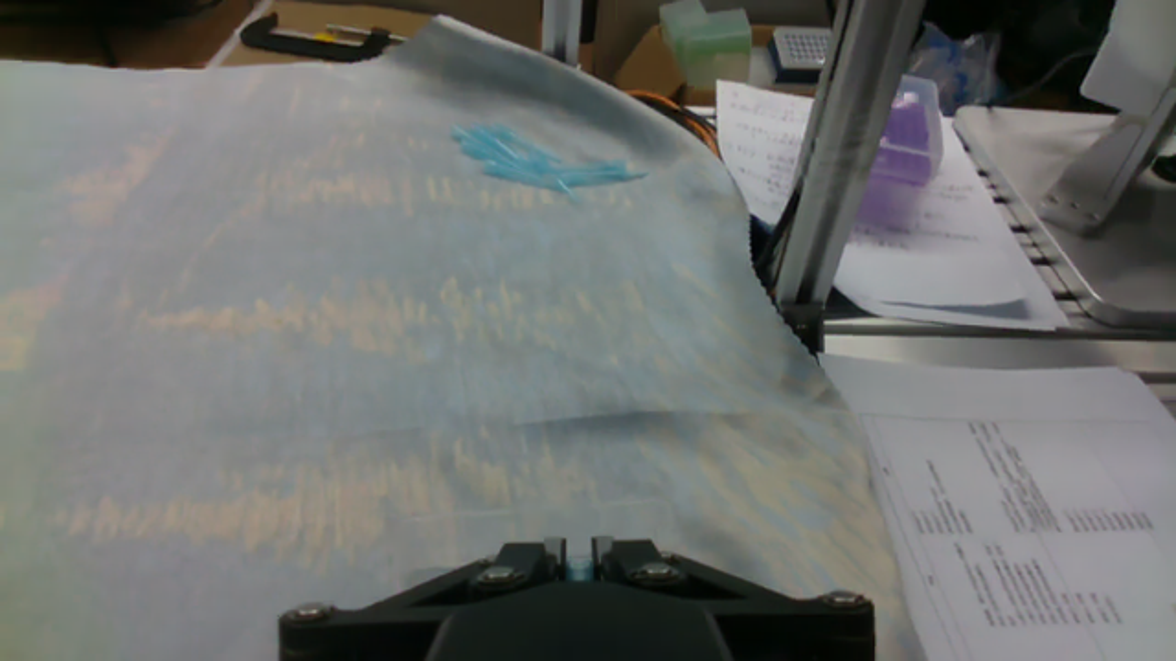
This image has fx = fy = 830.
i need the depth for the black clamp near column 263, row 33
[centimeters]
185.3 cm
